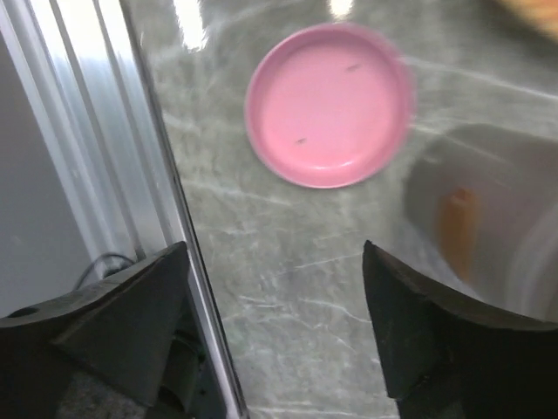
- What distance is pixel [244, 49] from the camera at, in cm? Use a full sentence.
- The distance from the camera to pixel [244, 49] is 24.8 cm.
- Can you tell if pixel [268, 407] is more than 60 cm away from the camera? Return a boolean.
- False
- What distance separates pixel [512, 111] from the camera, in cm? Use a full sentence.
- The estimated depth of pixel [512, 111] from the camera is 26.3 cm.
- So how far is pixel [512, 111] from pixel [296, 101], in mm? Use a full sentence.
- The Euclidean distance from pixel [512, 111] to pixel [296, 101] measures 168 mm.
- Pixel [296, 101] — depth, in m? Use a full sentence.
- In this image, the depth of pixel [296, 101] is roughly 0.253 m.
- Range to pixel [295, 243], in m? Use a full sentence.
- In this image, the depth of pixel [295, 243] is roughly 0.301 m.
